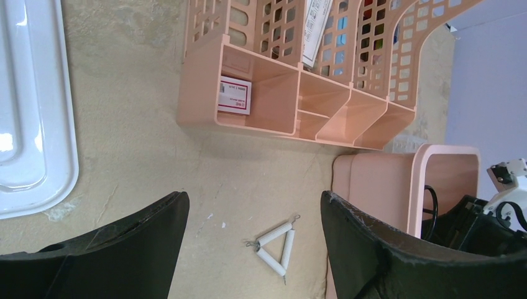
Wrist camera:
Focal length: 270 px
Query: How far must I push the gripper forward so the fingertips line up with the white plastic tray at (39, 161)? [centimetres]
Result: In the pointing direction, the distance still to close between the jaws and the white plastic tray at (39, 161) is 4.8cm.
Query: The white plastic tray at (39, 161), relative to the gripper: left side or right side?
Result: Measured against the claw, the white plastic tray at (39, 161) lies left.
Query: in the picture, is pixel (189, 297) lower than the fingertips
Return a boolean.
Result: True.
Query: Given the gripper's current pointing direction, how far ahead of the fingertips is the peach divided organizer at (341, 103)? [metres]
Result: The gripper's remaining advance to be level with the peach divided organizer at (341, 103) is 0.165m.
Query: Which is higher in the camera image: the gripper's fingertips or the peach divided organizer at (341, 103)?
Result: In the camera image, the peach divided organizer at (341, 103) appears higher than the gripper's fingertips.
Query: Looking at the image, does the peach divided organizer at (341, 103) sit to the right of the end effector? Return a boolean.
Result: True
